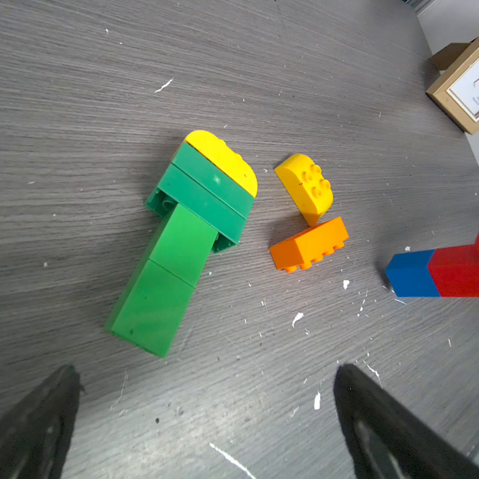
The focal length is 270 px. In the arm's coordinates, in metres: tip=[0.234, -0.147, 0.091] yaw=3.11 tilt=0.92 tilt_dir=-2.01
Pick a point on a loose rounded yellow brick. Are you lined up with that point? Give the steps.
Loose rounded yellow brick: pixel (305, 189)
Where the gripper would land if it went straight down: (142, 364)
Error right in the picture ≈ 0.130 m
Error up in the picture ≈ 0.129 m
Picture right, in the arm's axes = (cos(yaw), sin(yaw)) = (cos(3.11), sin(3.11)) = (-1.000, 0.032)
Picture up, in the arm's axes = (-sin(yaw), cos(yaw)) = (-0.032, -1.000)
Move = error right × picture right + error up × picture up = 0.130 × (-1.000, 0.032) + 0.129 × (-0.032, -1.000) = (-0.134, -0.125) m
Target = tip + move = (0.234, -0.147) + (-0.134, -0.125) = (0.100, -0.272) m
Length of the move = √((-0.134)² + (-0.125)²) = 0.183 m
Lined up (within 0.02 m)? 0.183 ≥ 0.02, so no
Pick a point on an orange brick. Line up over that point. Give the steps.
Orange brick: pixel (306, 244)
Where the gripper would land if it went straight down: (142, 364)
Error right in the picture ≈ 0.111 m
Error up in the picture ≈ 0.076 m
Picture right, in the arm's axes = (cos(yaw), sin(yaw)) = (cos(3.11), sin(3.11)) = (-1.000, 0.032)
Picture up, in the arm's axes = (-sin(yaw), cos(yaw)) = (-0.032, -1.000)
Move = error right × picture right + error up × picture up = 0.111 × (-1.000, 0.032) + 0.076 × (-0.032, -1.000) = (-0.113, -0.072) m
Target = tip + move = (0.234, -0.147) + (-0.113, -0.072) = (0.121, -0.219) m
Length of the move = √((-0.113)² + (-0.072)²) = 0.134 m
Lined up to begin with (within 0.02 m)? 0.134 ≥ 0.02, so no
